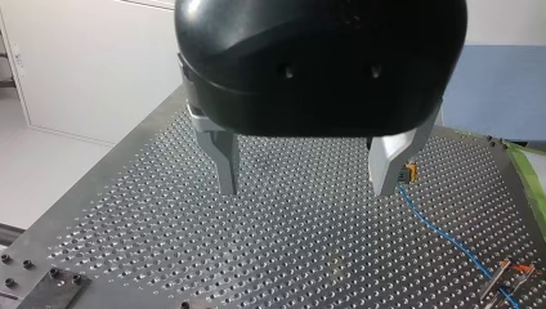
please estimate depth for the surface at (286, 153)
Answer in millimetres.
801

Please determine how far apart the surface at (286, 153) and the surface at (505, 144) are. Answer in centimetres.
56.4

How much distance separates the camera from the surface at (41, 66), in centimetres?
168.2

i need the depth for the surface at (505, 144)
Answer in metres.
0.962

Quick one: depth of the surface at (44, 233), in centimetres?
54.7

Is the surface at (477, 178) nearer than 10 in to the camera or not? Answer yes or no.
no

